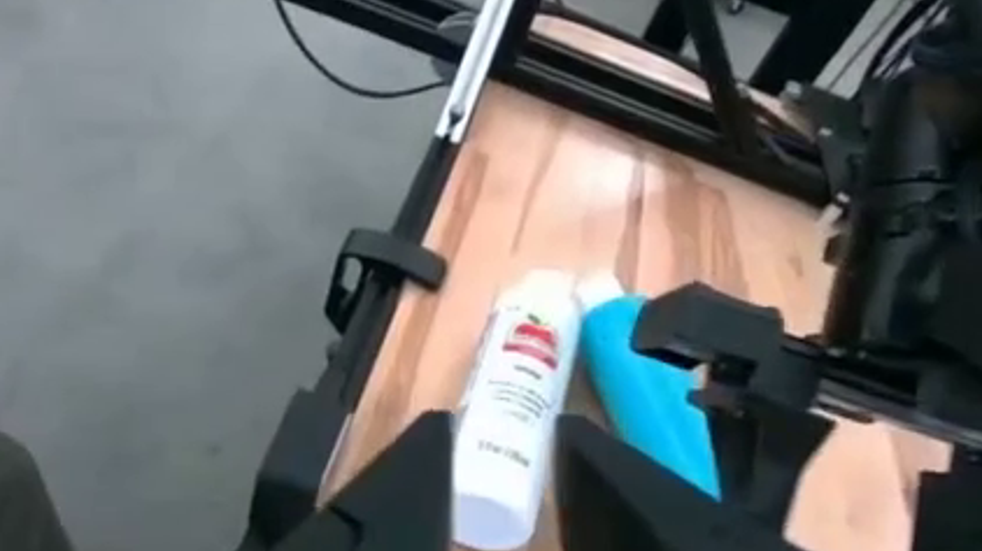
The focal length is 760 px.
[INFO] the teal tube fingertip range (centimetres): 28.9
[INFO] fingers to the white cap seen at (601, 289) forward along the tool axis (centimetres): 31.6
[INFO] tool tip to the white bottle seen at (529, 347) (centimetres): 26.7
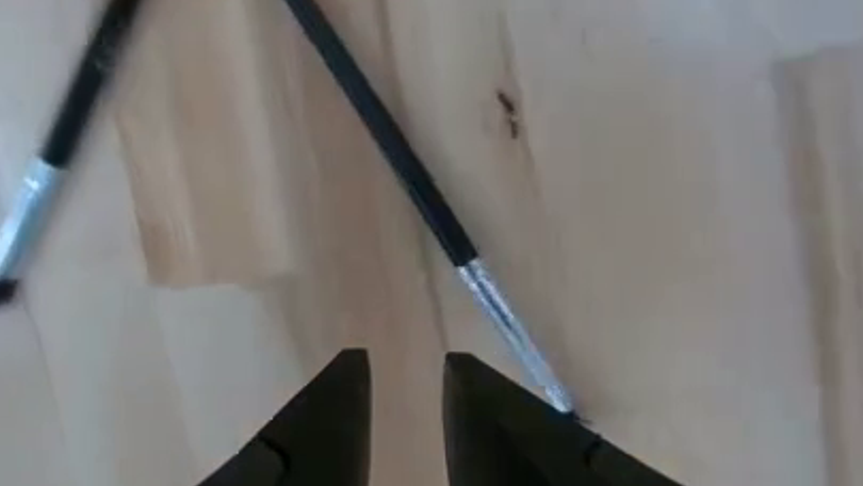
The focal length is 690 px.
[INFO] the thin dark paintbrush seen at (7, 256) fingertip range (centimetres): 14.2
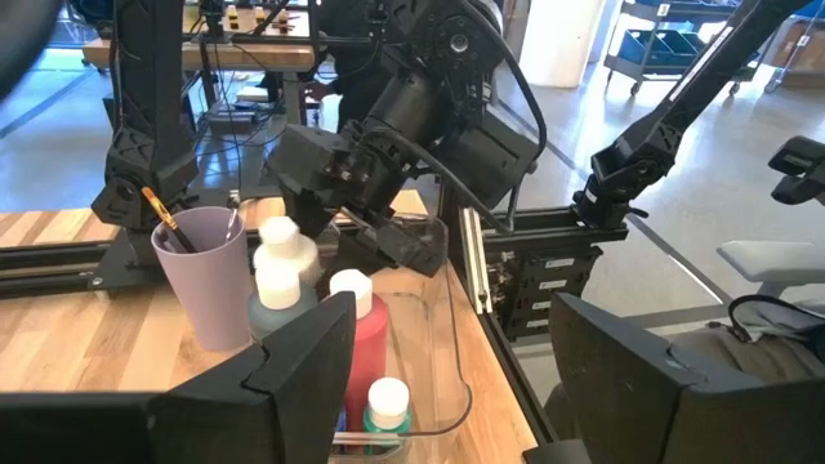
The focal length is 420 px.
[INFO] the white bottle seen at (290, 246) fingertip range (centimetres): 22.9
